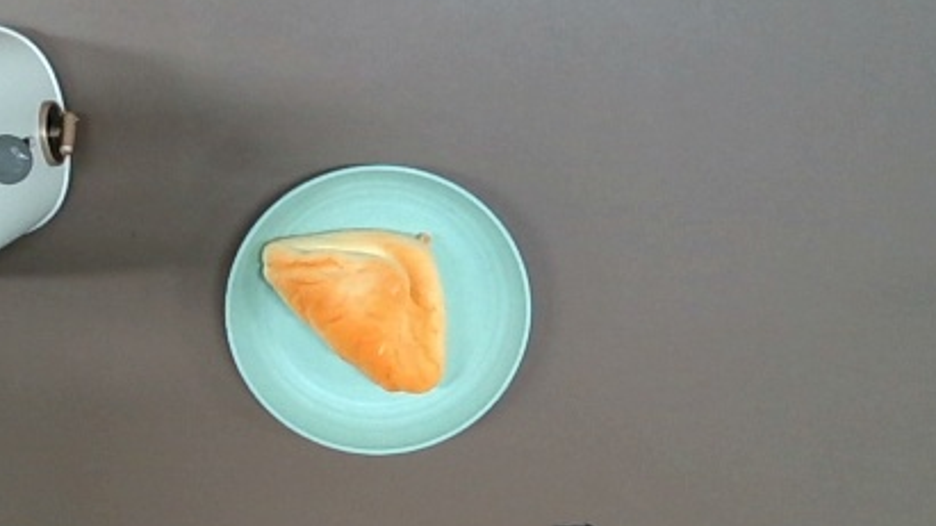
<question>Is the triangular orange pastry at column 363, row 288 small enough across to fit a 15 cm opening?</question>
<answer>Yes</answer>
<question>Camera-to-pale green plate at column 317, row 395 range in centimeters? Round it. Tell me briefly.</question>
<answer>It's roughly 60 cm from the lens.</answer>
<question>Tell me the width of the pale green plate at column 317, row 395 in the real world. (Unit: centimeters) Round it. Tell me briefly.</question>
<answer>Around 20 cm across.</answer>
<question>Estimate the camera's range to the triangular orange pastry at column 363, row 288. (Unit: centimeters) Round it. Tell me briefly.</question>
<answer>Around 55 cm.</answer>
